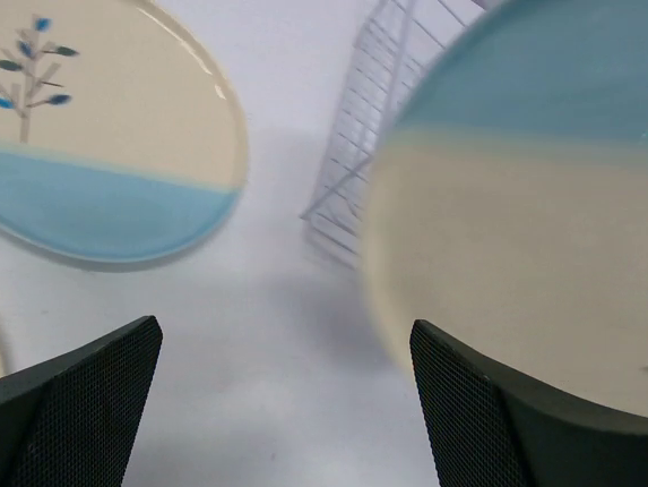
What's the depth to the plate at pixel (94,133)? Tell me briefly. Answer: Maybe 29.2cm.
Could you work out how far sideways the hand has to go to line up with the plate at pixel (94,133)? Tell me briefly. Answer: Just about 13.3cm left.
